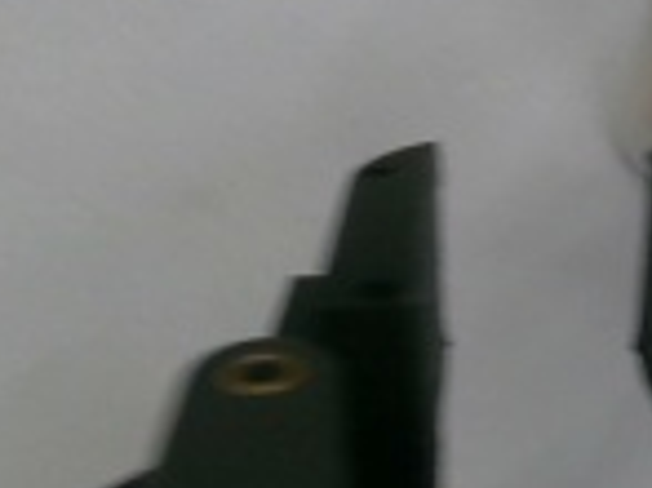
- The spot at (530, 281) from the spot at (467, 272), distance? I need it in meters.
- 0.011 metres
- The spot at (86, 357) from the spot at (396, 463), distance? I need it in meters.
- 0.096 metres
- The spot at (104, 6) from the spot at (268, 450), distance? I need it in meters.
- 0.160 metres
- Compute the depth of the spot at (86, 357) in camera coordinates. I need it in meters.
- 0.168 metres
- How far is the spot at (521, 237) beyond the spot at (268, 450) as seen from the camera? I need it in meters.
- 0.104 metres
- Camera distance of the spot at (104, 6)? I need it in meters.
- 0.210 metres
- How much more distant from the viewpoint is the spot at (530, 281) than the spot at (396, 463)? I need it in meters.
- 0.085 metres
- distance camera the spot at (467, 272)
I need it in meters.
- 0.171 metres
